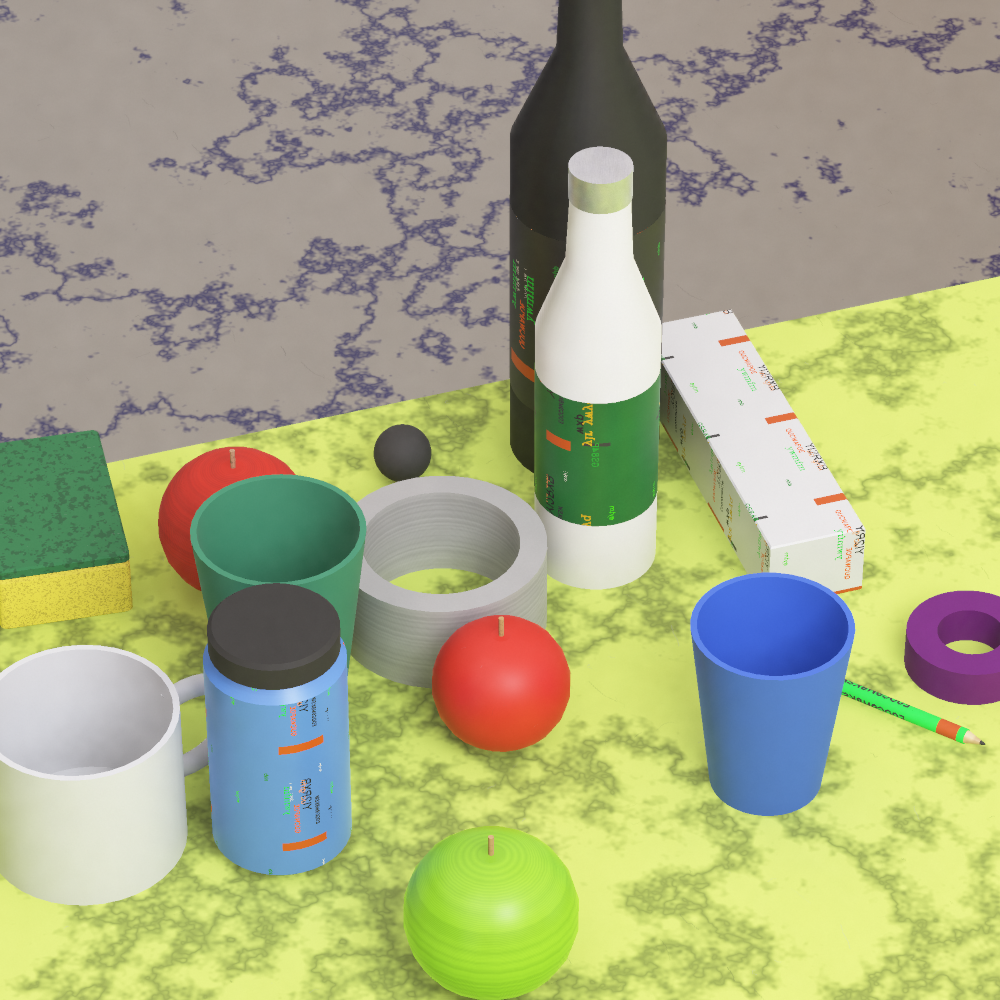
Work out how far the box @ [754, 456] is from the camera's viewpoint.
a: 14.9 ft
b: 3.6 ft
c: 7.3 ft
c: 7.3 ft

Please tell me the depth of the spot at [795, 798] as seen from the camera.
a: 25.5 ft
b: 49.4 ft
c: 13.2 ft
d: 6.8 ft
d: 6.8 ft

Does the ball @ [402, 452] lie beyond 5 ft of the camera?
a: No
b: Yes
b: Yes

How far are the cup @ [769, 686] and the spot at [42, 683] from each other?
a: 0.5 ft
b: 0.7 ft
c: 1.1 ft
c: 1.1 ft

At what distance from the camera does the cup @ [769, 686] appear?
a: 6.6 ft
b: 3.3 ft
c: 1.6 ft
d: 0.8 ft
a: 6.6 ft

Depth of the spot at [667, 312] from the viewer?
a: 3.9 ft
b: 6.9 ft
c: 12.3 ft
c: 12.3 ft

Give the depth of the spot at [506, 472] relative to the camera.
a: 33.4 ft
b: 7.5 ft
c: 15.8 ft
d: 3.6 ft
b: 7.5 ft

